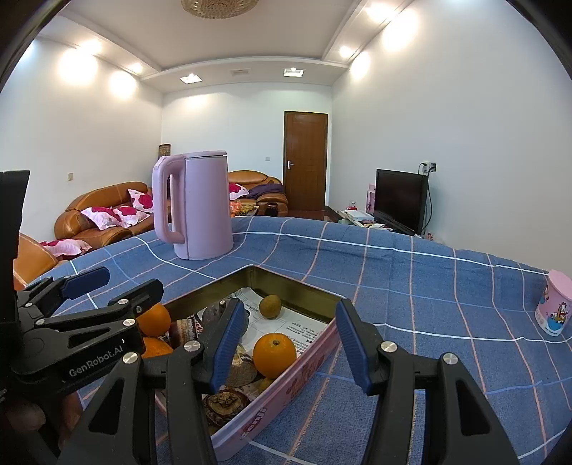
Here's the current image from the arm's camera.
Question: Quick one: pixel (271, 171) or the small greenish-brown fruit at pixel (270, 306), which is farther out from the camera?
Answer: pixel (271, 171)

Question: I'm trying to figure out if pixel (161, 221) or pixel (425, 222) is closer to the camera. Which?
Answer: pixel (161, 221)

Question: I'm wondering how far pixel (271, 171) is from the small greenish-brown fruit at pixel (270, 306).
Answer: 166.3 inches

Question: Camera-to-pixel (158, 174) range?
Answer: 12.3 inches

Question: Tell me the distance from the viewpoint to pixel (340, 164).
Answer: 142.9 inches

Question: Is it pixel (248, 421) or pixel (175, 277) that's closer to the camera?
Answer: pixel (248, 421)

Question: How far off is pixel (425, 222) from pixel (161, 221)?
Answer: 68.6 inches

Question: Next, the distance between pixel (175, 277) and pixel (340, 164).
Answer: 149.2 inches

